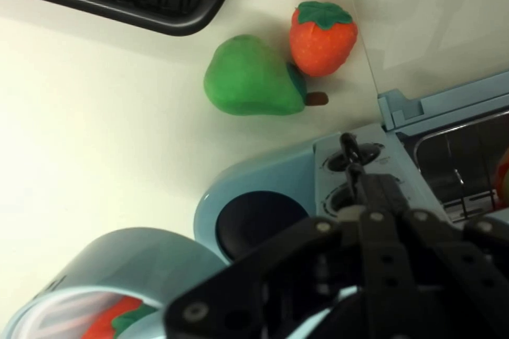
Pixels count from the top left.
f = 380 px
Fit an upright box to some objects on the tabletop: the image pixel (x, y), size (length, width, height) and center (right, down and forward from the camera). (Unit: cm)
green toy pear: [244, 76], [7.5, 5.3, 6.3], [0.4, -7.0, 30.5] cm

